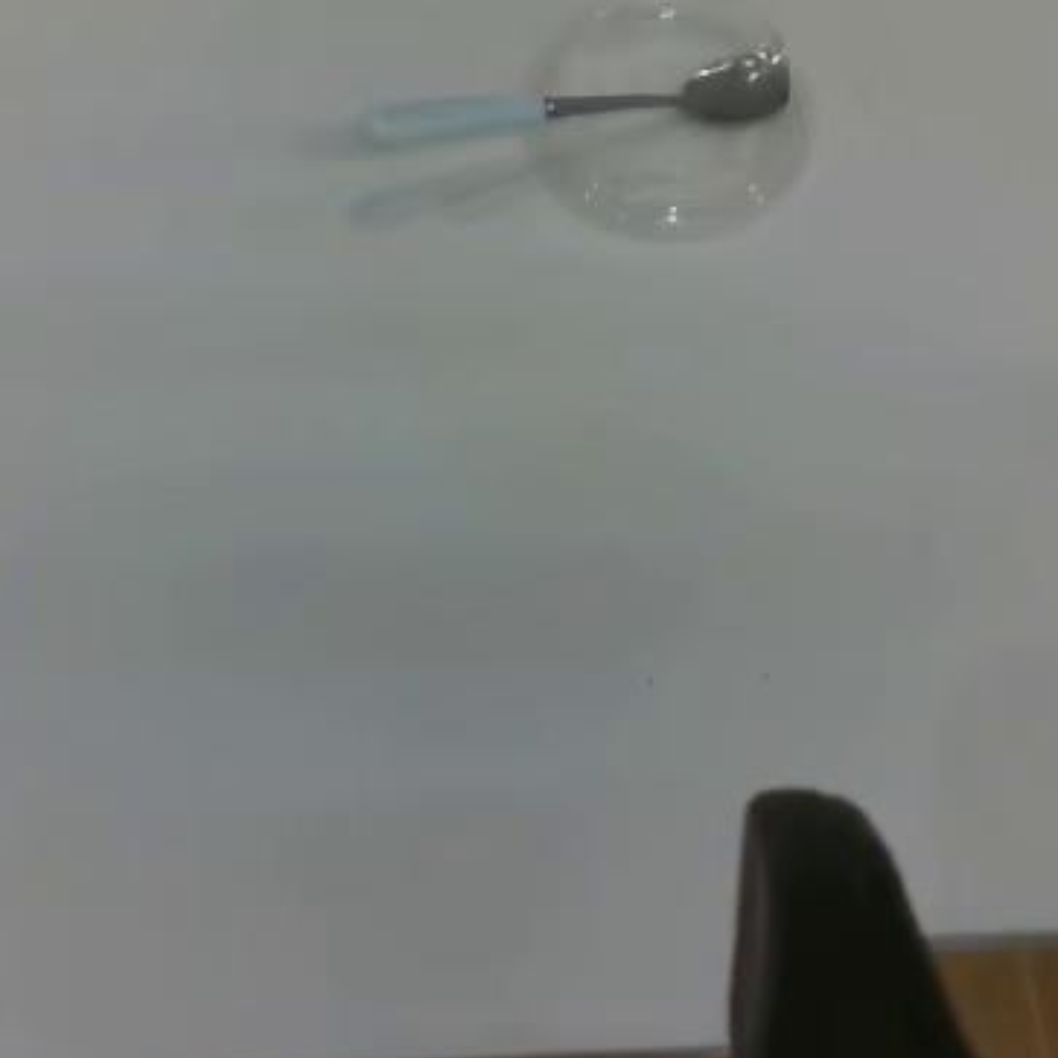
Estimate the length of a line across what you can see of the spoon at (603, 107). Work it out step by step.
Real size: about 13.3 cm
Opposite edges: (372, 141), (790, 80)
Apparent size = sqrt((790 - 372)^2 + (141 - 80)^2) = 422 px
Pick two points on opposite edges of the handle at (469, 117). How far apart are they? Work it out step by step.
Real size: about 5.7 cm
Opposite edges: (365, 128), (544, 110)
Apparent size = sqrt((544 - 365)^2 + (128 - 110)^2) = 180 px
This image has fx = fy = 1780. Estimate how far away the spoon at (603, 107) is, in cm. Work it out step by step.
Depth = focal length * real size / apparent size = 1780 * 13.3 / 422 = 56.1 cm
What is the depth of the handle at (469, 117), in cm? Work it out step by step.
Depth = focal length * real size / apparent size = 1780 * 5.7 / 180 = 56.4 cm
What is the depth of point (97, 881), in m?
0.46
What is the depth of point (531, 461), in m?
0.51
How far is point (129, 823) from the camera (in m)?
0.47
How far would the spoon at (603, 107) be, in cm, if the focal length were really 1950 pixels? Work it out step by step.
Depth = focal length * real size / apparent size = 1950 * 13.3 / 422 = 61.5 cm
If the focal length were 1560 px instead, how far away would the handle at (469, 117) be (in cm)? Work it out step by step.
Depth = focal length * real size / apparent size = 1560 * 5.7 / 180 = 49.4 cm
